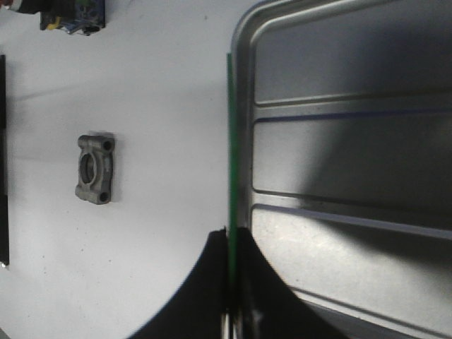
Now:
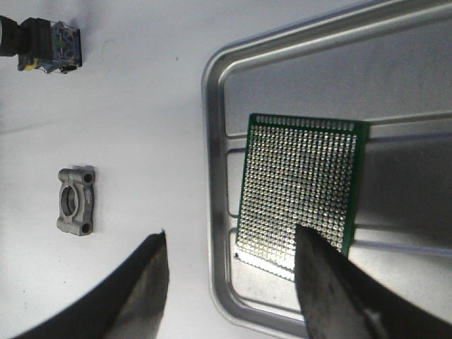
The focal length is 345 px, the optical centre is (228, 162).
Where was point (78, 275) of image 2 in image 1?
[94, 243]
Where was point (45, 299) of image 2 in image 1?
[62, 265]
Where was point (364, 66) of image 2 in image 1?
[423, 24]
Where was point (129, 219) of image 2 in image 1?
[147, 190]
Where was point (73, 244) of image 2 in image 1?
[90, 212]
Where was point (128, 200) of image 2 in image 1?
[147, 170]
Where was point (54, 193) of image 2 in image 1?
[73, 160]
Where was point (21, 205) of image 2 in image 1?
[42, 171]
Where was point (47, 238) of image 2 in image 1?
[66, 205]
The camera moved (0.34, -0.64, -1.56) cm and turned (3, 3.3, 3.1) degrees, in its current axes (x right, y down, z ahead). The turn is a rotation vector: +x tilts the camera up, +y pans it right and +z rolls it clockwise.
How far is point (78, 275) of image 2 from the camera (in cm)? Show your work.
Same point in image 1: (94, 243)
Lens distortion: small
With the camera's turn undone = (94, 243) rotated by (-3, -3.3, -3.1) degrees = (74, 273)
Parallax in x = 74 - 78 = -4 px, too small to triangulate
Estimated depth ≈ 31.6 cm
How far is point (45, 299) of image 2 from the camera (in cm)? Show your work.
Same point in image 1: (62, 265)
Lens distortion: small
With the camera's turn undone = (62, 265) rotated by (-3, -3.3, -3.1) degrees = (40, 298)
Parallax in x = 40 - 45 = -5 px, too small to triangulate
Estimated depth ≈ 35.8 cm
